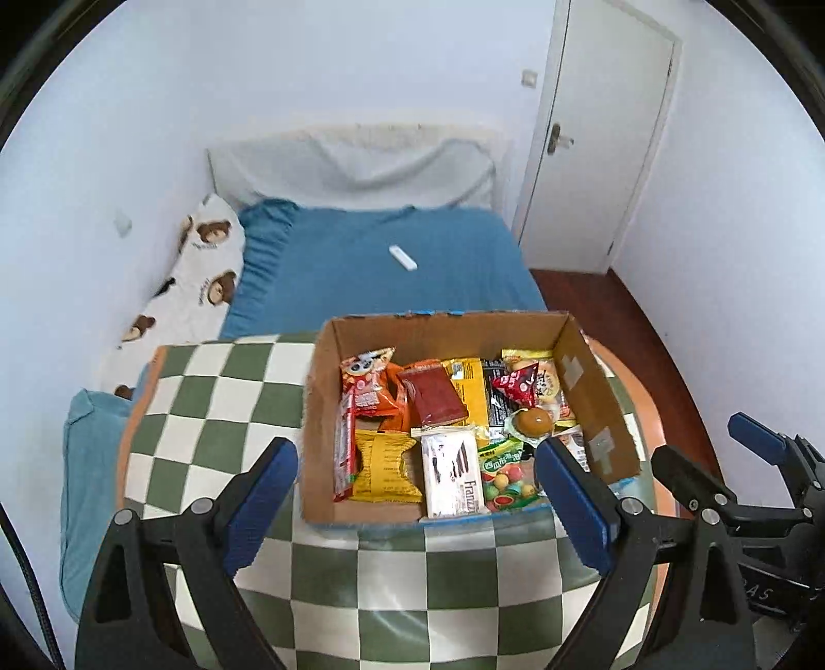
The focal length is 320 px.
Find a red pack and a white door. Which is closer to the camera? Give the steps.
Red pack: pixel (436, 400), depth ≈ 36.3 cm
White door: pixel (593, 155), depth ≈ 133.2 cm
Compare the depths: 36.3 < 133.2
Answer: red pack
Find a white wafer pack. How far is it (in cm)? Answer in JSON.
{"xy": [454, 474], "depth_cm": 31.3}
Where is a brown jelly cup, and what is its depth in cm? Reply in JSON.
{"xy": [534, 423], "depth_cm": 34.1}
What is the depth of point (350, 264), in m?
1.150
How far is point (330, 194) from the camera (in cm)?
135.8
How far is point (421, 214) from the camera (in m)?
1.402
